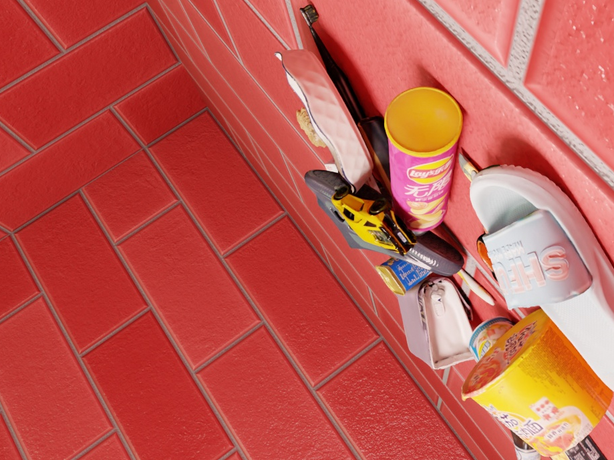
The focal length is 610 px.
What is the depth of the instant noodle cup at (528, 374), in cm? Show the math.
Opposite edges: (494, 344), (581, 441)
True size parallel to the image plane ≈ 14.4 cm
Apparent size = √((581 - 494)² + (441 - 344)²) = 130 px
Depth = focal length · true size / apparent size = 610 · 14.4 / 130 = 67.6 cm
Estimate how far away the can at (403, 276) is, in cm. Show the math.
Opposite edges: (393, 292), (425, 268)
True size parallel to the image plane ≈ 6.6 cm
Apparent size = √((425 - 393)² + (292 - 268)²) = 40 px
Depth = focal length · true size / apparent size = 610 · 6.6 / 40 = 100.7 cm
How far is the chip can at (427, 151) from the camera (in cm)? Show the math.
Opposite edges: (423, 86), (423, 232)
True size parallel to the image plane ≈ 15.5 cm
Apparent size = 232 - 86 = 146 px
Depth = focal length · true size / apparent size = 610 · 15.5 / 146 = 64.8 cm
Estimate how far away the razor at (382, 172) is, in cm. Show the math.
Opposite edges: (370, 116), (414, 234)
True size parallel to the image plane ≈ 16.2 cm
Apparent size = √((414 - 370)² + (234 - 116)²) = 126 px
Depth = focal length · true size / apparent size = 610 · 16.2 / 126 = 78.4 cm
